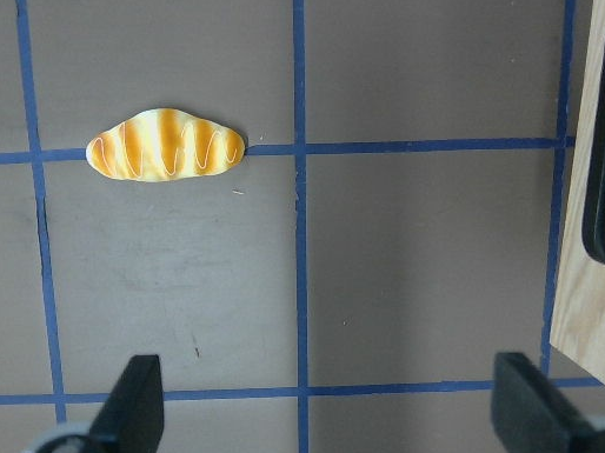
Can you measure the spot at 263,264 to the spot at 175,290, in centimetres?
8.8 cm.

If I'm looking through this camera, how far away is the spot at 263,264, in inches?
20.7 in.

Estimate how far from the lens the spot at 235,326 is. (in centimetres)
53.5 cm.

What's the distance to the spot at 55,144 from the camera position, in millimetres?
497 mm.

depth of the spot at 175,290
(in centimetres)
52.6 cm.

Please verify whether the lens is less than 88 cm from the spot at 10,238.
Yes.

